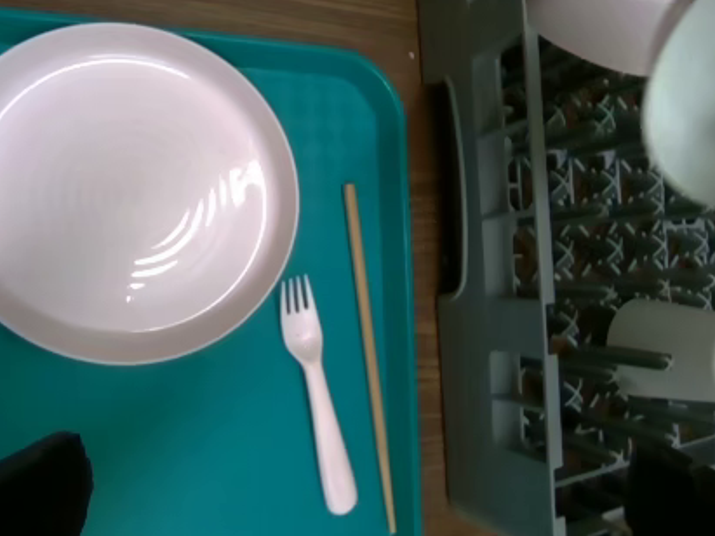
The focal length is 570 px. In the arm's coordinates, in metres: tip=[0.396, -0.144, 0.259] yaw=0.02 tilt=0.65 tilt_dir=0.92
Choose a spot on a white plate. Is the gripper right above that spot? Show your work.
White plate: pixel (117, 202)
Where the gripper would land: (171, 337)
Offset right in the image ≈ -0.029 m
Offset up in the image ≈ 0.077 m
Image right, in the arm's axes = (cos(yaw), sin(yaw)) = (cos(0.02), sin(0.02)) = (1.000, 0.020)
Image up, in the arm's axes = (-sin(yaw), cos(yaw)) = (-0.020, 1.000)
Move = offset right · image right + offset up · image up = -0.029 · (1.000, 0.020) + 0.077 · (-0.020, 1.000) = (-0.031, 0.076) m
Goal = tip + move = (0.396, -0.144) + (-0.031, 0.076) = (0.365, -0.068) m
Length of the move = √((-0.031)² + 0.076²) = 0.082 m
Lined up (within 0.02 m)? 0.082 ≥ 0.02, so no
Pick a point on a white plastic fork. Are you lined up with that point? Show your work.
White plastic fork: pixel (301, 331)
Where the gripper would land: (171, 337)
Offset right in the image ≈ 0.080 m
Offset up in the image ≈ 0.000 m
Image right, in the arm's axes = (cos(yaw), sin(yaw)) = (cos(0.02), sin(0.02)) = (1.000, 0.020)
Image up, in the arm's axes = (-sin(yaw), cos(yaw)) = (-0.020, 1.000)
Move = offset right · image right + offset up · image up = 0.080 · (1.000, 0.020) + 0.000 · (-0.020, 1.000) = (0.080, 0.002) m
Goal = tip + move = (0.396, -0.144) + (0.080, 0.002) = (0.476, -0.142) m
Length of the move = √(0.080² + 0.002²) = 0.080 m
Lined up (within 0.02 m)? 0.080 ≥ 0.02, so no
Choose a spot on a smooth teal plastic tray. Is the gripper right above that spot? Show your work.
Smooth teal plastic tray: pixel (193, 427)
Where the gripper would land: (171, 337)
Offset right in the image ≈ 0.016 m
Offset up in the image ≈ -0.055 m
Image right, in the arm's axes = (cos(yaw), sin(yaw)) = (cos(0.02), sin(0.02)) = (1.000, 0.020)
Image up, in the arm's axes = (-sin(yaw), cos(yaw)) = (-0.020, 1.000)
Move = offset right · image right + offset up · image up = 0.016 · (1.000, 0.020) + (-0.055) · (-0.020, 1.000) = (0.017, -0.055) m
Goal = tip + move = (0.396, -0.144) + (0.017, -0.055) = (0.413, -0.199) m
Length of the move = √(0.017² + (-0.055)²) = 0.058 m
Lined up (within 0.02 m)? 0.058 ≥ 0.02, so no
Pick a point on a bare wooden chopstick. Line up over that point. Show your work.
Bare wooden chopstick: pixel (348, 188)
Where the gripper would land: (171, 337)
Offset right in the image ≈ 0.112 m
Offset up in the image ≈ 0.094 m
Image right, in the arm's axes = (cos(yaw), sin(yaw)) = (cos(0.02), sin(0.02)) = (1.000, 0.020)
Image up, in the arm's axes = (-sin(yaw), cos(yaw)) = (-0.020, 1.000)
Move = offset right · image right + offset up · image up = 0.112 · (1.000, 0.020) + 0.094 · (-0.020, 1.000) = (0.110, 0.096) m
Goal = tip + move = (0.396, -0.144) + (0.110, 0.096) = (0.506, -0.048) m
Length of the move = √(0.110² + 0.096²) = 0.146 m
Lined up already (within 0.02 m)? 0.146 ≥ 0.02, so no
